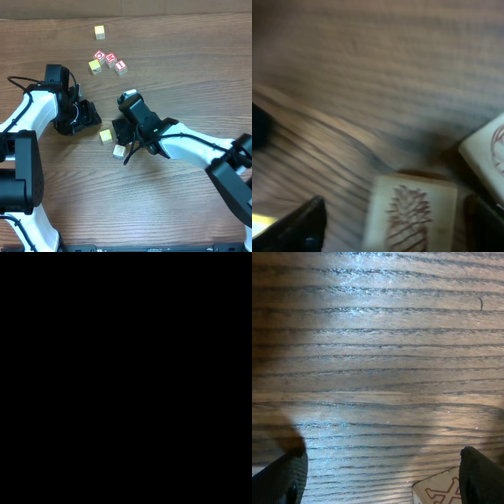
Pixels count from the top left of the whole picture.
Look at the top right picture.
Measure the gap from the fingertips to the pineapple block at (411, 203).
0.016m
